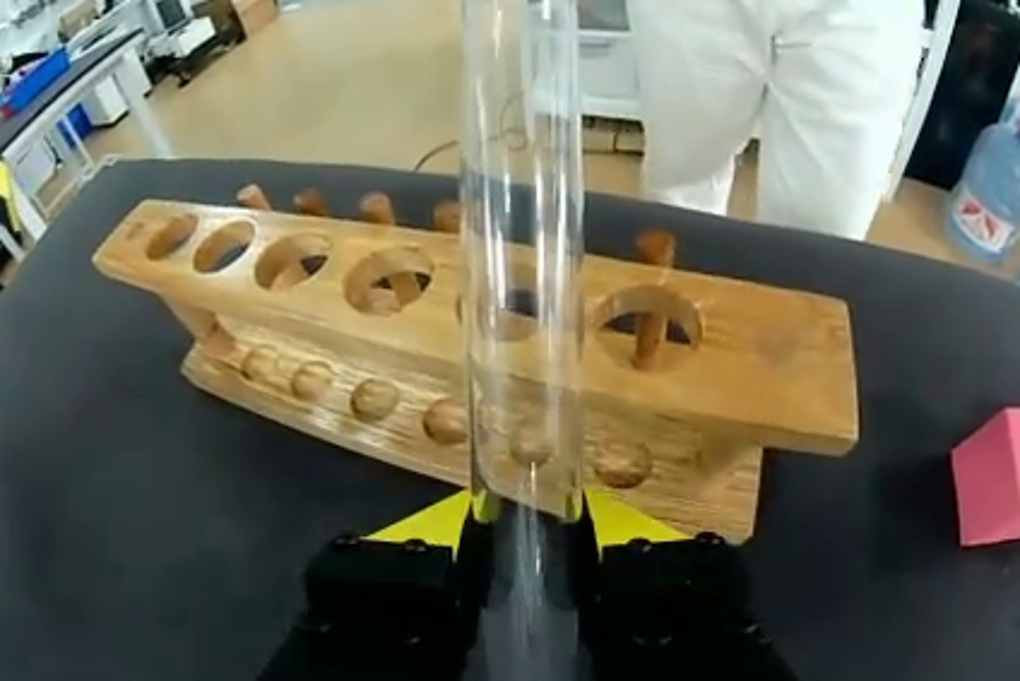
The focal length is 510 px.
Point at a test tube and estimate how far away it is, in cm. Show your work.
Location: (523, 193)
Edge pixels: (467, 374), (578, 374)
Size in pixels = 578 - 467 = 111 px
True size ~ 2.0 cm
Distance from the camera = focal length * true size / size in pixels = 510 * 2.0 / 111 = 9.2 cm
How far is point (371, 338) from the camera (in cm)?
10.3
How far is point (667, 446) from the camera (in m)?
0.150
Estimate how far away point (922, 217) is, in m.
1.260
